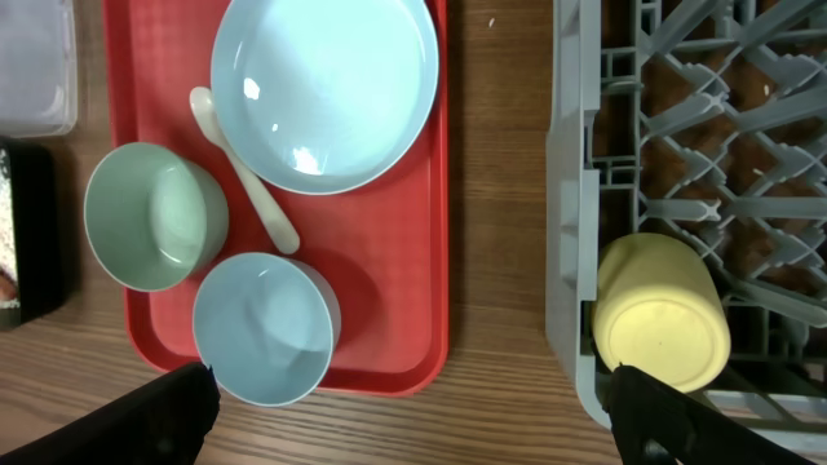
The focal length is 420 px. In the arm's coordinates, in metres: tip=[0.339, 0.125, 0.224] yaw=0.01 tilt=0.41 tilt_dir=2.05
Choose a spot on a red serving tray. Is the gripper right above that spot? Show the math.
Red serving tray: at (375, 227)
Going straight down, the gripper lands at: (470, 257)
Error right in the image ≈ -0.075 m
Error up in the image ≈ 0.022 m
Image right, in the arm's axes = (cos(yaw), sin(yaw)) = (cos(0.01), sin(0.01)) = (1.000, 0.010)
Image up, in the arm's axes = (-sin(yaw), cos(yaw)) = (-0.010, 1.000)
Move = error right · image right + error up · image up = -0.075 · (1.000, 0.010) + 0.022 · (-0.010, 1.000) = (-0.075, 0.021) m
New position = tip + move = (0.339, 0.125) + (-0.075, 0.021) = (0.264, 0.146) m
Length of the move = √((-0.075)² + 0.021²) = 0.078 m
Lined up (within 0.02 m)? 0.078 ≥ 0.02, so no
